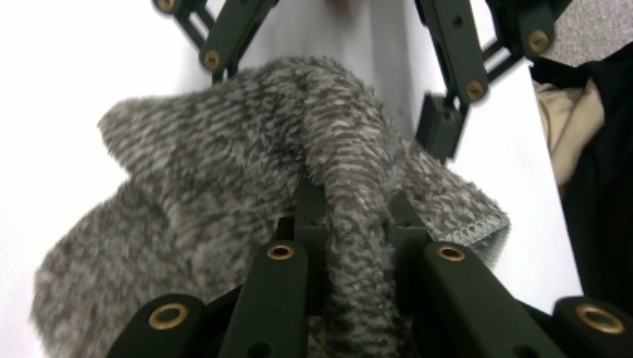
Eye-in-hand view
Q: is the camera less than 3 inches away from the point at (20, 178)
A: No.
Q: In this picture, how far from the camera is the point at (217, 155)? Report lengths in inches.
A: 4.2 inches.
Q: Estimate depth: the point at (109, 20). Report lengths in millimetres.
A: 166 millimetres.
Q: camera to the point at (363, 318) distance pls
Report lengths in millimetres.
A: 72 millimetres.
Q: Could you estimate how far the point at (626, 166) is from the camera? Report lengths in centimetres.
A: 22.3 centimetres.
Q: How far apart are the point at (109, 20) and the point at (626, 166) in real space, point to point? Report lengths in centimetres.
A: 33.5 centimetres.
